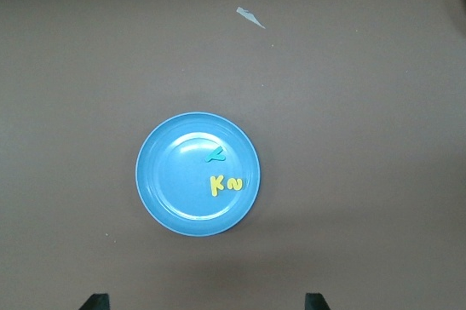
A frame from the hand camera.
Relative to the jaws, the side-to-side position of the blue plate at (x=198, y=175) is 1.6 inches left.
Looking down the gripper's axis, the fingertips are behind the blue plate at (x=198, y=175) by 14.9 inches.
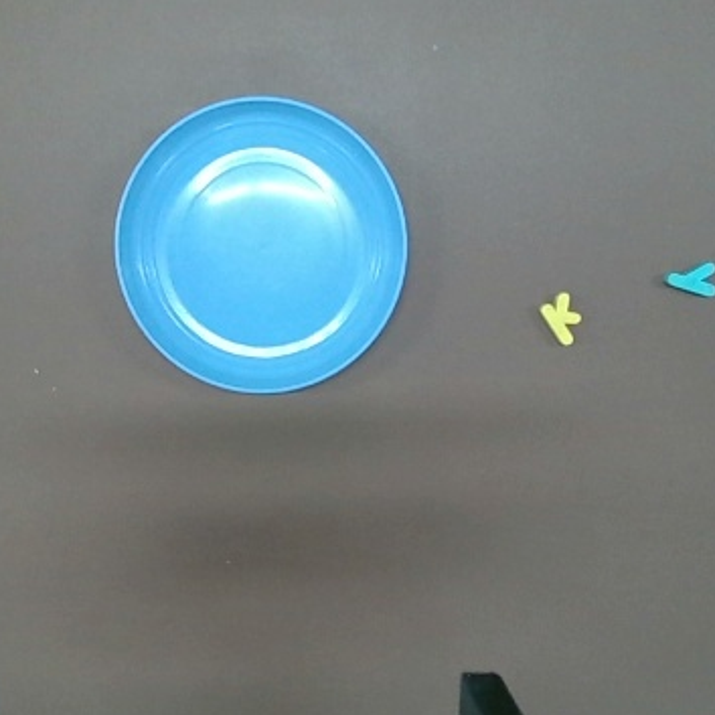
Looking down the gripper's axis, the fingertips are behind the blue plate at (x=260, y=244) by 15.5 inches.
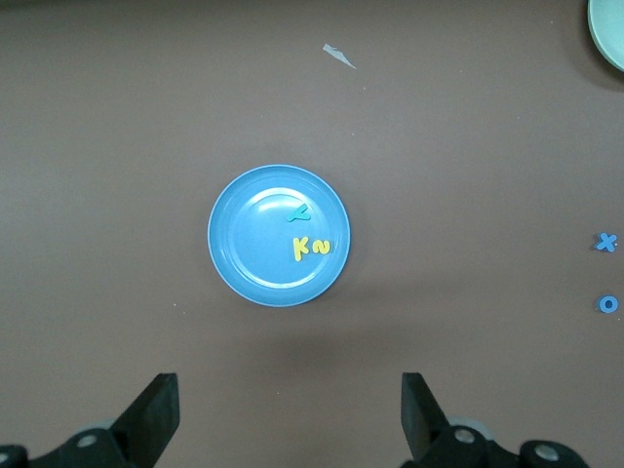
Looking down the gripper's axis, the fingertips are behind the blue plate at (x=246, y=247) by 14.9 inches.
